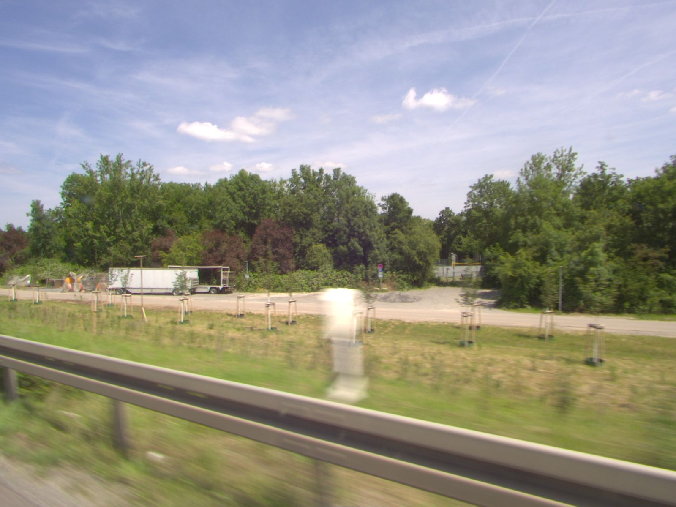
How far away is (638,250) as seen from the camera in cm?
3385

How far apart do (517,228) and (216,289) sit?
3779cm

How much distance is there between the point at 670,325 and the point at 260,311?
3301 cm

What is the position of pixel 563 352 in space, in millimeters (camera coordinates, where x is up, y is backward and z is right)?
(-4971, -21437, 11812)

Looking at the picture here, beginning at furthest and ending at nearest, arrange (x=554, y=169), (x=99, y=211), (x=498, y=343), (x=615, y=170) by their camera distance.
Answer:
(x=99, y=211) → (x=554, y=169) → (x=615, y=170) → (x=498, y=343)

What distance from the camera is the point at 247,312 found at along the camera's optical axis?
37.6m

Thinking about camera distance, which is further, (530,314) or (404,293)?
(404,293)

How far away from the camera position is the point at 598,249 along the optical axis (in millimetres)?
34301

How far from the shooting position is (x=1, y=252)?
73.6 metres

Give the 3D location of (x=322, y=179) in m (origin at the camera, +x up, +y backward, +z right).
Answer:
(12.68, -74.81, -2.80)

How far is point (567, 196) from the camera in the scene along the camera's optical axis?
51.4 m

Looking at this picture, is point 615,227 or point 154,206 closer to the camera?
point 615,227

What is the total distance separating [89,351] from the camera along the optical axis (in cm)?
670

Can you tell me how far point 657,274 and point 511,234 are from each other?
14865 mm

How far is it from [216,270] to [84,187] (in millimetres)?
33271

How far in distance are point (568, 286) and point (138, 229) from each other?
60506 millimetres

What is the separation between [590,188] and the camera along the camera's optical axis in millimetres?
45224

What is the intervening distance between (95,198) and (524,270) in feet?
198

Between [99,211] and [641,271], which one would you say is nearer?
[641,271]

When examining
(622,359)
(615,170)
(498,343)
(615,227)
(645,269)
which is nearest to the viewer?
(622,359)

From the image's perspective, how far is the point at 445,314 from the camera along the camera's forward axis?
36256mm

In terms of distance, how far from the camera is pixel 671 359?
74.3ft

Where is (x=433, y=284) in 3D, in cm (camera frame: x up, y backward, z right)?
(-476, -6456, 1492)
